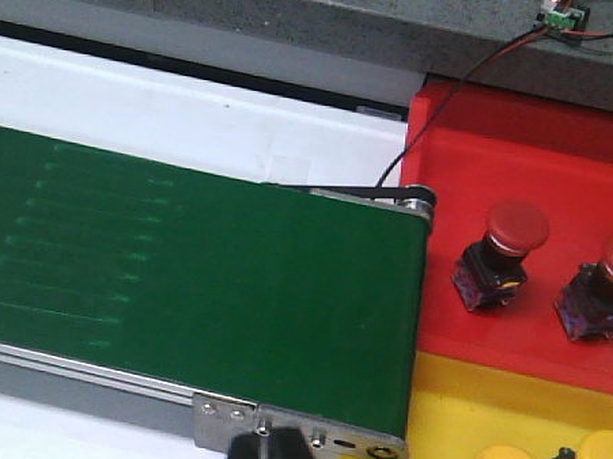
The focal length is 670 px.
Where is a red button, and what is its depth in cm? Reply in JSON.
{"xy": [517, 226], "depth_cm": 40.6}
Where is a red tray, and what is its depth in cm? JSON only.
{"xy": [605, 174], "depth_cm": 54.2}
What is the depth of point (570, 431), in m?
0.418
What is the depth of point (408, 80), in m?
0.541
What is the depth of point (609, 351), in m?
0.450
